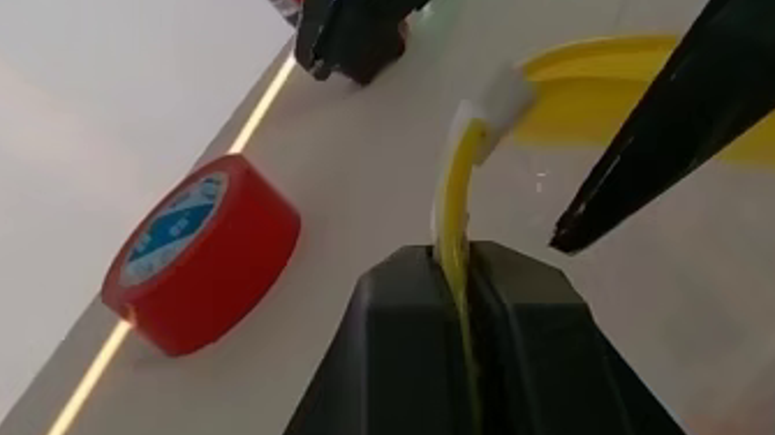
the red tape roll_width (cm) ... 10.9
the red tape roll depth value (cm) ... 50.2
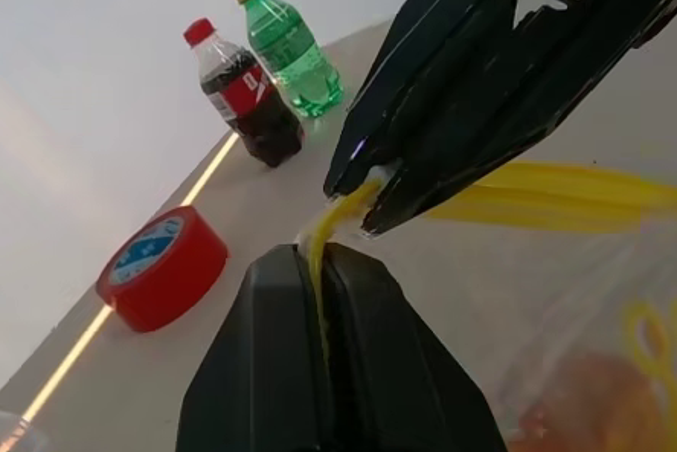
the red tape roll depth value (cm) ... 51.8
